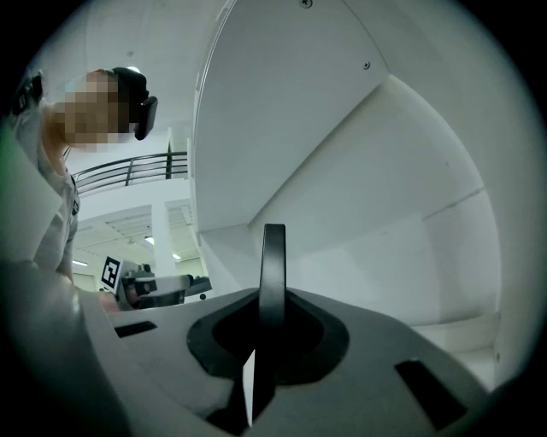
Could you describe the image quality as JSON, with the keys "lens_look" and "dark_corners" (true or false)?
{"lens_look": "wide-angle fisheye", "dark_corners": true}
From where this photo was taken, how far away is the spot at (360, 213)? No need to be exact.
Approx. 0.23 meters.
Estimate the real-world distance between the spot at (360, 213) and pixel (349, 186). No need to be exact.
Approx. 0.06 meters.
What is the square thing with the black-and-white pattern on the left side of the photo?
It looks like a printed visual marker, the kind used for tracking.
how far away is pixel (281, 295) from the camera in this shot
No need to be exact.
Approx. 0.09 meters.
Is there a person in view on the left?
Yes, there is.
